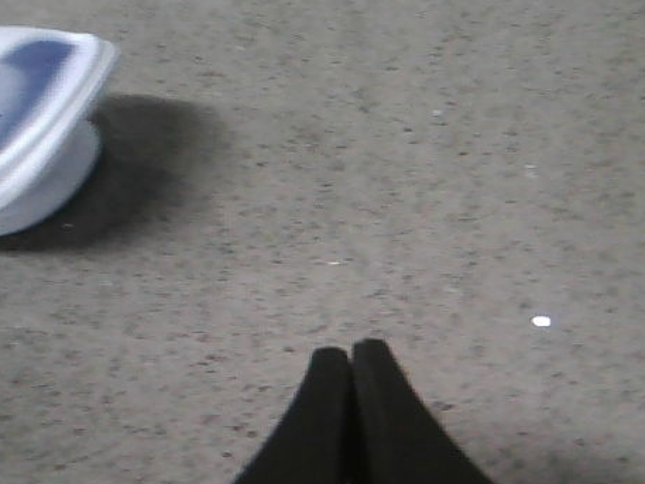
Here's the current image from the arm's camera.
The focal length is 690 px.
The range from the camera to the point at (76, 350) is 301 millimeters.
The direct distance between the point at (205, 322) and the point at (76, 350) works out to 57 millimeters.
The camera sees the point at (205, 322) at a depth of 292 millimeters.
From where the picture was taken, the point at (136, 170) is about 353 millimeters away.
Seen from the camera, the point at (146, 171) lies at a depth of 350 millimeters.
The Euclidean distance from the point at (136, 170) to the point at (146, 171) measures 6 millimeters.
